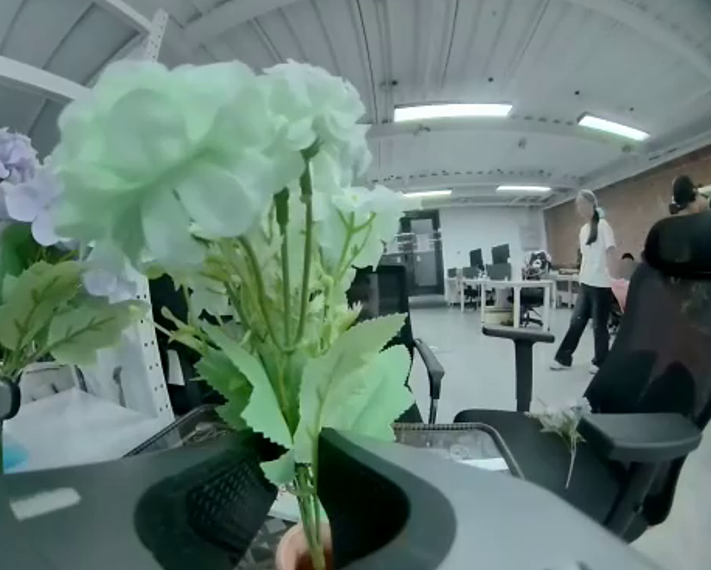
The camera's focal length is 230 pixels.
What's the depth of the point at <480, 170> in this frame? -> 4462 millimeters
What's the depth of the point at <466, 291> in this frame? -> 4900 millimeters
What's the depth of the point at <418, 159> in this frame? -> 3990 millimeters
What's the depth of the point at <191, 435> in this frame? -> 334 millimeters
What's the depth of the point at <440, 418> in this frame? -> 1599 millimeters
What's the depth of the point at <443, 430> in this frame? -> 369 millimeters
